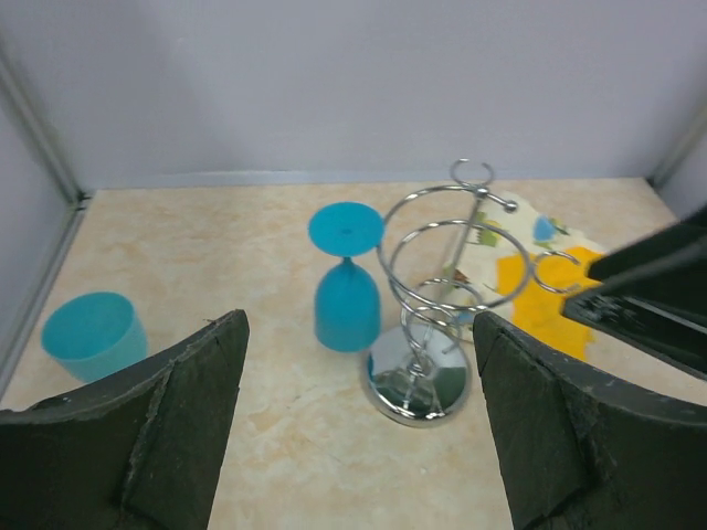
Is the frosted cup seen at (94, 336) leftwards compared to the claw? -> yes
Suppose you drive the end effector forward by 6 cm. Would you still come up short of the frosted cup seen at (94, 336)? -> yes
